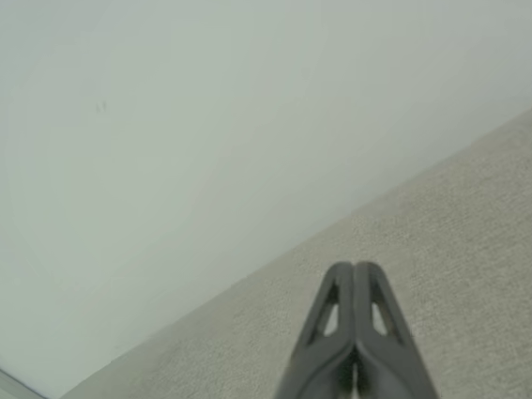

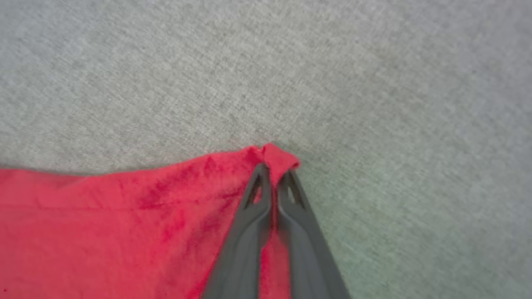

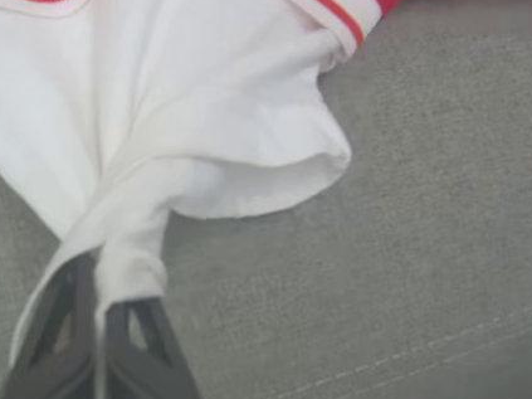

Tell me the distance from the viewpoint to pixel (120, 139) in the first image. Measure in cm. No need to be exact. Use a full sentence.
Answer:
Looking through the camera, pixel (120, 139) in the first image is about 72 centimetres away.
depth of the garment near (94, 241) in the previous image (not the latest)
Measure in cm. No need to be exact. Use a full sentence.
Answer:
The distance from the camera to the garment near (94, 241) in the previous image (not the latest) is 10 centimetres.
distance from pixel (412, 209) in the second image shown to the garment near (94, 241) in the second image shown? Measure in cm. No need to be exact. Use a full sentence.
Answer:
The direct distance between pixel (412, 209) in the second image shown and the garment near (94, 241) in the second image shown works out to 13 centimetres.
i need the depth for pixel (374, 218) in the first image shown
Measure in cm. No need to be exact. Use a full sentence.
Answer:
The image puts pixel (374, 218) in the first image shown at a depth of 42 centimetres.
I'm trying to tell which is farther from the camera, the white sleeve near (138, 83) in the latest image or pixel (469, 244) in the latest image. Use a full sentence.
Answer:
Out of the white sleeve near (138, 83) in the latest image and pixel (469, 244) in the latest image, the one further from the camera is pixel (469, 244) in the latest image.
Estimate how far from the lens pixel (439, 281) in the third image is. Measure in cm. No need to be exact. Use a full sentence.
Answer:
The camera sees pixel (439, 281) in the third image at a depth of 21 centimetres.
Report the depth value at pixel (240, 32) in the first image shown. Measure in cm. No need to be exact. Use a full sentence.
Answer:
Relative to the camera, pixel (240, 32) in the first image shown sits at a depth of 61 centimetres.
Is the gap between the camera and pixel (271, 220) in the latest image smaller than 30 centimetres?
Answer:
Yes
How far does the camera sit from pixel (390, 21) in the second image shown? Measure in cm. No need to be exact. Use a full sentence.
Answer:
From the lens, pixel (390, 21) in the second image shown is about 10 centimetres away.
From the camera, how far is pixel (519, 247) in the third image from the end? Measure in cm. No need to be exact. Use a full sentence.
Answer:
Measured from the camera, pixel (519, 247) in the third image from the end is 25 centimetres away.
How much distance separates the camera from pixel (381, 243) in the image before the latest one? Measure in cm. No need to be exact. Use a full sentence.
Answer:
Relative to the camera, pixel (381, 243) in the image before the latest one sits at a depth of 10 centimetres.
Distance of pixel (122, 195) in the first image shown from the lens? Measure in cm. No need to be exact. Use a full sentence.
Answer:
Measured from the camera, pixel (122, 195) in the first image shown is 76 centimetres away.
